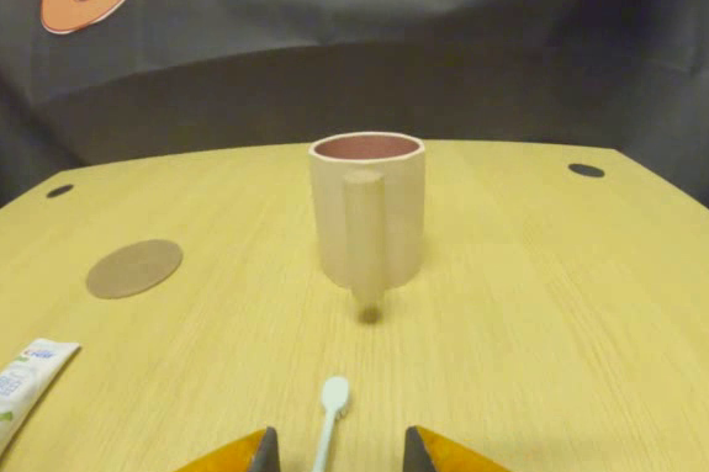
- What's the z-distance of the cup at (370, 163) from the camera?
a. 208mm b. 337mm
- a
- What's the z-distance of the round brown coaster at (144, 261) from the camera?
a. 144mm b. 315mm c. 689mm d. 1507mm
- b
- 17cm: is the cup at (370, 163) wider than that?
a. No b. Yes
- a
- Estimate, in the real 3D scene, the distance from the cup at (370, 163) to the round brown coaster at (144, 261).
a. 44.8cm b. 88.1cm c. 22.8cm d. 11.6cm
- c
